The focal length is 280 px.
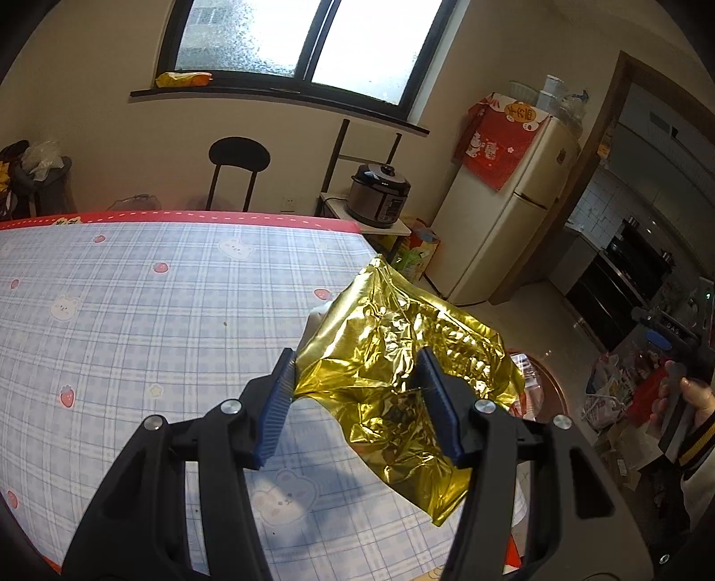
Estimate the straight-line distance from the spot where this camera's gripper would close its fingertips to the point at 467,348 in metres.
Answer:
0.060

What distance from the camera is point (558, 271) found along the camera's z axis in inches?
103.07

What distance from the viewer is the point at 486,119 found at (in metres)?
1.306

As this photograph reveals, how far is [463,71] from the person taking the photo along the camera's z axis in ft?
3.880

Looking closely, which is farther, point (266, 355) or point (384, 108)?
point (384, 108)

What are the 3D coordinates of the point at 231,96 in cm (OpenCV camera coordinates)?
(-54.8, -82.7, 89.3)

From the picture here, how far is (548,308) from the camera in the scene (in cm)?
233.2

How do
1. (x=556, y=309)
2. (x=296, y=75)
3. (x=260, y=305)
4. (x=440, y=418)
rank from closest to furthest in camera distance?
1. (x=440, y=418)
2. (x=260, y=305)
3. (x=296, y=75)
4. (x=556, y=309)

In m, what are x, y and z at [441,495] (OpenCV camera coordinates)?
(0.039, 0.096, 0.096)

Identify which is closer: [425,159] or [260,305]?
[260,305]

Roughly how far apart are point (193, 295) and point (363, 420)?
13.15 inches

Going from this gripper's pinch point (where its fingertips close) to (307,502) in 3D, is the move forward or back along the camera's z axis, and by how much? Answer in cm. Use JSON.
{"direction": "forward", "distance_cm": 7.5}

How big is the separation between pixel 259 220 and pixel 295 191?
97.6cm

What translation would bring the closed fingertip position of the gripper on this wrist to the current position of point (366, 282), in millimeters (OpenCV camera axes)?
(5, -37, 21)

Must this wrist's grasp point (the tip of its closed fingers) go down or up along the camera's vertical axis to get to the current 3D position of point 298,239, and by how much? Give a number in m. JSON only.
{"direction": "up", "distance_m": 0.127}

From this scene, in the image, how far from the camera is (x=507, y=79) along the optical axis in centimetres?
127.4

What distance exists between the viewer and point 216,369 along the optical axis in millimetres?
281

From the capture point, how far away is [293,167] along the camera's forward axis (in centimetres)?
130.3

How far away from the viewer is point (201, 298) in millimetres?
346

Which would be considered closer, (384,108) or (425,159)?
(384,108)

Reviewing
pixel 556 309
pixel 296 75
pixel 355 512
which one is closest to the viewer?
pixel 355 512

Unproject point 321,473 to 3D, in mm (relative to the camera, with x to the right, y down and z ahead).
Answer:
(-38, 191, 234)

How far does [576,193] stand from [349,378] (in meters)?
2.100

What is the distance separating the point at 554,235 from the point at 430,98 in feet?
4.301

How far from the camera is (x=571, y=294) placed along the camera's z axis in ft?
8.122

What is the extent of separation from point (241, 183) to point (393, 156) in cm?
87.5

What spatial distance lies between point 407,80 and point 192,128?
1233mm
